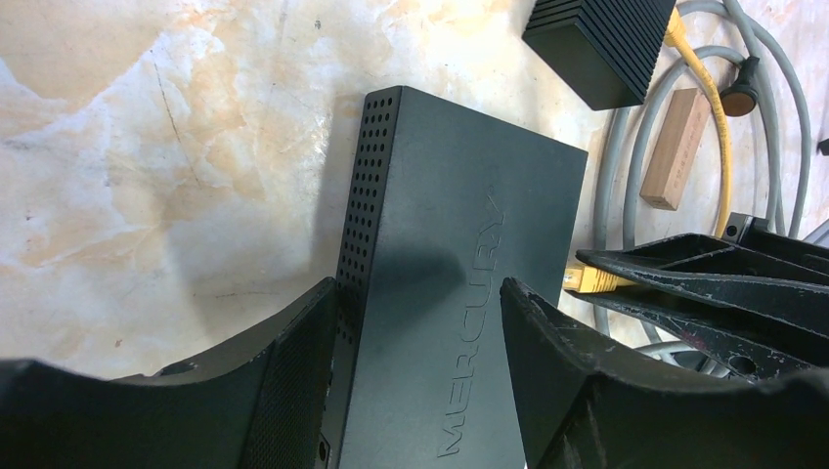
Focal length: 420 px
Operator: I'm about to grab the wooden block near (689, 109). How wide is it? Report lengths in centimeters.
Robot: About 2.6 cm.
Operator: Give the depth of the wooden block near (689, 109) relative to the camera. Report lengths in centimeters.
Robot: About 26.3 cm.
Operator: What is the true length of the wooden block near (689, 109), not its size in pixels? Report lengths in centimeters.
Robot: About 7.8 cm.
